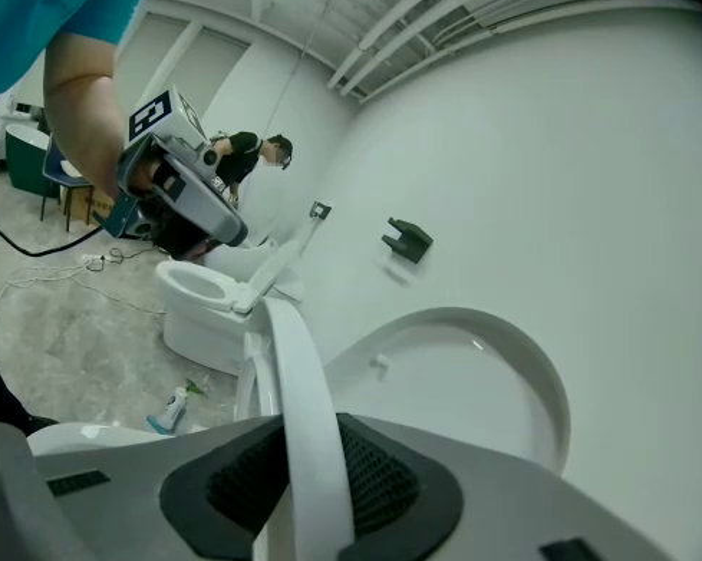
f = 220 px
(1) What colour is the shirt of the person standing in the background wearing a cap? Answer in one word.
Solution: Black
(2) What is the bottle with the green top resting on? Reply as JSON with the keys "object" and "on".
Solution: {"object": "bottle", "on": "floor"}
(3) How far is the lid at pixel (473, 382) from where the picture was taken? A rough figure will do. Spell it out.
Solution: Twenty-five centimetres
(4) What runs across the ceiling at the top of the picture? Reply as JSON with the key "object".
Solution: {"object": "pipes"}
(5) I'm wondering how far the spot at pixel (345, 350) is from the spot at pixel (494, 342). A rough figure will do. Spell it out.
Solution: Twenty-three centimetres
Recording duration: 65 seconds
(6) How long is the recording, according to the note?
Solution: The recording lasts 65 seconds.
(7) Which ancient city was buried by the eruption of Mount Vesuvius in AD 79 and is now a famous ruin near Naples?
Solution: Pompeii
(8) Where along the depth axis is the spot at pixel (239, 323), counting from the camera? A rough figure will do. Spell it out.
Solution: Ninety-three centimetres
